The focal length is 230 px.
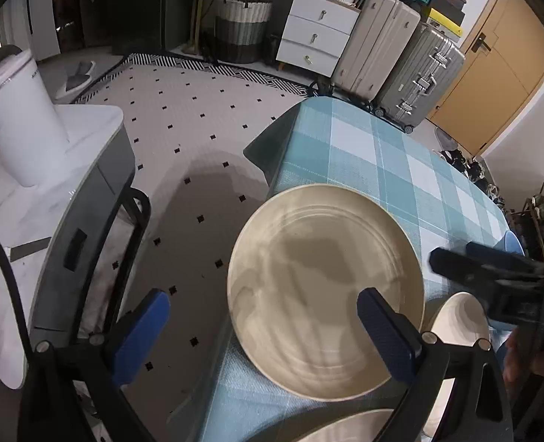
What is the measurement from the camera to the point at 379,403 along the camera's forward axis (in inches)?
5.99

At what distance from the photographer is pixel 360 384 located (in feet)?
0.469

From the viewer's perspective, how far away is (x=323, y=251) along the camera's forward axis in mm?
208

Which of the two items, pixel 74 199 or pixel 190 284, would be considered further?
pixel 190 284

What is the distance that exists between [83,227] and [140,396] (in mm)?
453

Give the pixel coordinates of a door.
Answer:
(498,62)

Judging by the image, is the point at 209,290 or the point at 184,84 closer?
the point at 209,290

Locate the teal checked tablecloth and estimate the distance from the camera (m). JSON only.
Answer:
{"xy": [371, 151], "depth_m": 0.302}

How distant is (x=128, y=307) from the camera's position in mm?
488

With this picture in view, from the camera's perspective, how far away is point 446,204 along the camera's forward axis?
308 millimetres

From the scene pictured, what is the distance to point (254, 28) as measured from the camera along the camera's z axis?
93.2 cm

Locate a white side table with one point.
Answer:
[17, 215]

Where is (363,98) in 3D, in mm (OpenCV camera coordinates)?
(553, -732, 1147)

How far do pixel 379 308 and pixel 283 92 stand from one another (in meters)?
1.209

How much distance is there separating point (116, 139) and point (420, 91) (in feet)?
4.681

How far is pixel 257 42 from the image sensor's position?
40.88 inches

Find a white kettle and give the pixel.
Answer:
(17,114)

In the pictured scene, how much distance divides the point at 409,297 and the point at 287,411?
0.156 meters

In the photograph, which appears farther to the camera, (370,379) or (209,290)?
(209,290)

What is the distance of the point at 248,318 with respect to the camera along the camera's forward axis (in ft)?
0.509

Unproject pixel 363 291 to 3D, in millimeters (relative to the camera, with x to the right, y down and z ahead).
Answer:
(46, 34, 104)
